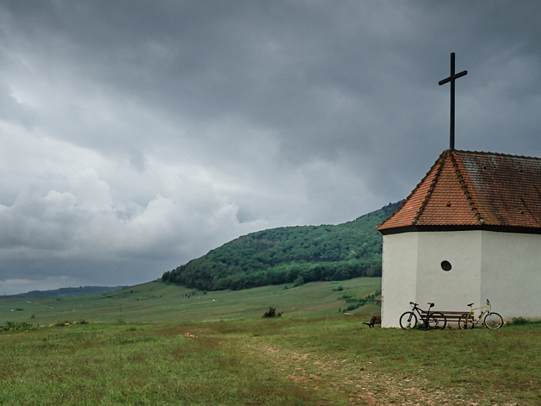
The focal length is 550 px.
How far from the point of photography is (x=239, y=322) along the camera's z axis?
3373 centimetres

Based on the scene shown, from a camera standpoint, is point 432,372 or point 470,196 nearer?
point 432,372

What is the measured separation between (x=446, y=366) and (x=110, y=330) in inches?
814

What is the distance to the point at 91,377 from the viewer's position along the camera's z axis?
41.7 ft

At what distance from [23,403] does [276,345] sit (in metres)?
11.6

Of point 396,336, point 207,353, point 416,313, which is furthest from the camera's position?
point 416,313

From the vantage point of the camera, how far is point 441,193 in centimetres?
2666

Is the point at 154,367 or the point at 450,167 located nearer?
the point at 154,367

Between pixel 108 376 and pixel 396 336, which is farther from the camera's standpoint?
pixel 396 336

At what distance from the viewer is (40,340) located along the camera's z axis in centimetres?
2553

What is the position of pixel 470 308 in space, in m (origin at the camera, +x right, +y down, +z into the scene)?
(9.03, 4.72, 24.40)

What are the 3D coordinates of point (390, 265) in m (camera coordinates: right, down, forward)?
(6.01, 3.12, 27.06)

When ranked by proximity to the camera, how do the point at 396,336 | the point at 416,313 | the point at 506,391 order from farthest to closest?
the point at 416,313 > the point at 396,336 > the point at 506,391

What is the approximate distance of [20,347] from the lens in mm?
22071

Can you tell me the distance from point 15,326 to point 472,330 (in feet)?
98.9

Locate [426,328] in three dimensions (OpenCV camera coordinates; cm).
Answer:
(673, 537, 2334)

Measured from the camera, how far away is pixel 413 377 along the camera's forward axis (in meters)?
12.7

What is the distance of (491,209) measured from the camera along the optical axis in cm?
2549

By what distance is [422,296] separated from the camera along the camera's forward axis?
25.0 meters

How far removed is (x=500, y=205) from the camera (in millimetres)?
25925

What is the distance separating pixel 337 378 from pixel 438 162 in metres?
18.1

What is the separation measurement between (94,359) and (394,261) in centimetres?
1530

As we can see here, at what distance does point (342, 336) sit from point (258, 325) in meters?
10.3
